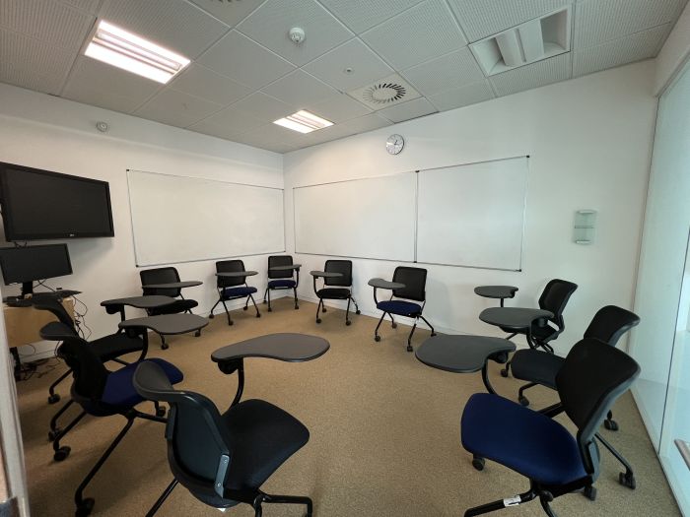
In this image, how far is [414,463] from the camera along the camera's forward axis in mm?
1818

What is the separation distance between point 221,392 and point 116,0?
3.06 meters

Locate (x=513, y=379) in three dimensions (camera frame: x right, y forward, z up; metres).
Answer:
(1.63, 2.72, -1.17)

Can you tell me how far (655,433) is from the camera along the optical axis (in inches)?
77.0

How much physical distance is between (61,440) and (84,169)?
9.63 ft

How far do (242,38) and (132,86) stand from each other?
1.57 metres

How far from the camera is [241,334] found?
3.89m

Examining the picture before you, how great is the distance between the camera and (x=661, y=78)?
2301mm

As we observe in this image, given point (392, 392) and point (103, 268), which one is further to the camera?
point (103, 268)

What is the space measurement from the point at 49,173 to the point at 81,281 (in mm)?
1263

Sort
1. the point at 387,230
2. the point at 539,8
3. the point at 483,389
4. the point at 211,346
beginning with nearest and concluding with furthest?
the point at 539,8, the point at 483,389, the point at 211,346, the point at 387,230

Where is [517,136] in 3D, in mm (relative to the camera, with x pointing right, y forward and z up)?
(1951, 3168, 1379)

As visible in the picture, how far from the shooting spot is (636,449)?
6.28 feet

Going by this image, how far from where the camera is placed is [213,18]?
80.4 inches

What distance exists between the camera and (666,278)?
2047 mm

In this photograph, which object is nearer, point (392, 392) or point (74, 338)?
point (74, 338)

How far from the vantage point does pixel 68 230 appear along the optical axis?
3072 millimetres

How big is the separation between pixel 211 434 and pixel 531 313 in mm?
2596

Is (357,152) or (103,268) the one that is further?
(357,152)

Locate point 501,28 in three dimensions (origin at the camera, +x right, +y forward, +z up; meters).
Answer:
(1.20, 2.16, 1.78)

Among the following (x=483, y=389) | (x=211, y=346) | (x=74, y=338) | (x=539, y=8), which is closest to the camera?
(x=74, y=338)

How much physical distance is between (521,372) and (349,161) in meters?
3.79

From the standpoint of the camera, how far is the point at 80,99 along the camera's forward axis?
3.21m
